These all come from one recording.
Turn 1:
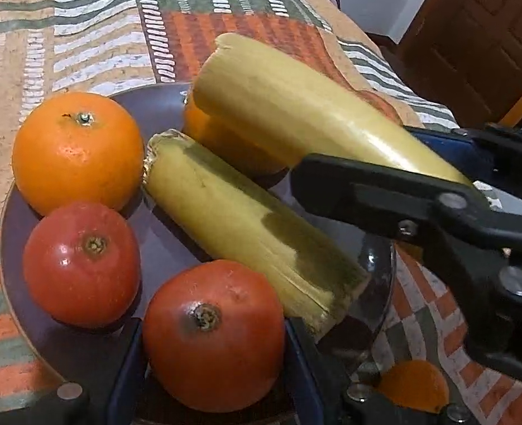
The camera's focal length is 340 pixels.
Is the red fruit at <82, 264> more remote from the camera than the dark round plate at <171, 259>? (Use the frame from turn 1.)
No
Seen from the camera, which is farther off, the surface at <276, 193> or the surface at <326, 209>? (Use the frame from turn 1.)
The surface at <276, 193>
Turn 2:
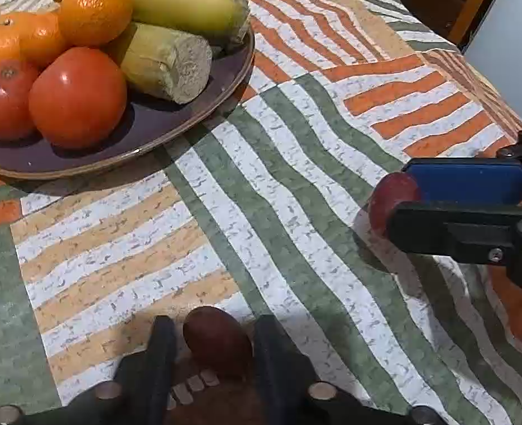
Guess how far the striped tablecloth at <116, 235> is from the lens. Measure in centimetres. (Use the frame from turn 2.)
14.2 cm
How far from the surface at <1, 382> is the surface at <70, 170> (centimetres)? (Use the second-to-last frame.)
9.2 cm
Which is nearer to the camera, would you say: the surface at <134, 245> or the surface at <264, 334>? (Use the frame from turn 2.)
The surface at <264, 334>
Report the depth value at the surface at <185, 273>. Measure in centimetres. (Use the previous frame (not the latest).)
10.6 cm
